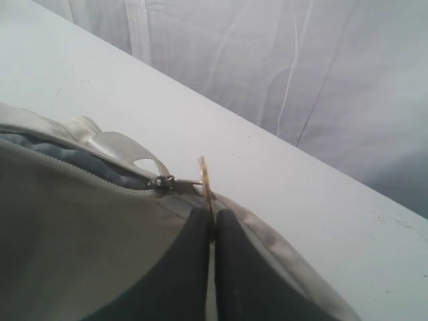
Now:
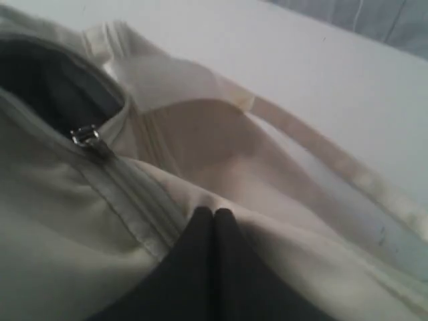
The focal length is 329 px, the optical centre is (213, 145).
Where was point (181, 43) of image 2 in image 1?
[136, 136]
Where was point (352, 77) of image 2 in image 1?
[261, 178]
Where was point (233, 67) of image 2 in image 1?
[174, 161]
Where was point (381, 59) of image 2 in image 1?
[283, 165]
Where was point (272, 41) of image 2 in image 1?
[207, 142]
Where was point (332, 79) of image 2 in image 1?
[247, 178]
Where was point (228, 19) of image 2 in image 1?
[175, 120]
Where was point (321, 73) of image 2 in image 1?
[239, 173]
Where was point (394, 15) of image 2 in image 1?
[298, 129]
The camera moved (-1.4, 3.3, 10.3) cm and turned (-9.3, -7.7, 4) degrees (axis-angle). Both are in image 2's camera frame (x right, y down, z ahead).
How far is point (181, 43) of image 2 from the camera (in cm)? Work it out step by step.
In image 1: (136, 136)
Lens distortion: small
Corrected for the turn = (136, 136) rotated by (9.3, 7.7, -4) degrees = (178, 86)
Parallax in y = 86 - 43 = 43 px
Pixels from centre = 86 - 145 = -59 px
Depth = (focal length * move down - pixels from centre * move ahead) / parallax = (329 * 3.3 - (-59) * 10.3) / 43 = (1085.7 - (-607.7)) / 43 = 1693.4 / 43 = 39.4 cm
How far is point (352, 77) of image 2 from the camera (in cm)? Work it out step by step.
In image 1: (261, 178)
Lens distortion: small
Corrected for the turn = (261, 178) rotated by (9.3, 7.7, -4) degrees = (308, 120)
Parallax in x = 308 - 352 = -44 px
Pixels from centre = 308 - 213 = 95 px
Depth = (focal length * move right - pixels from centre * move ahead) / parallax = (329 * (-1.4) - 95 * 10.3) / (-44) = (-460.6 - 978.5) / (-44) = -1439.1 / (-44) = 32.7 cm
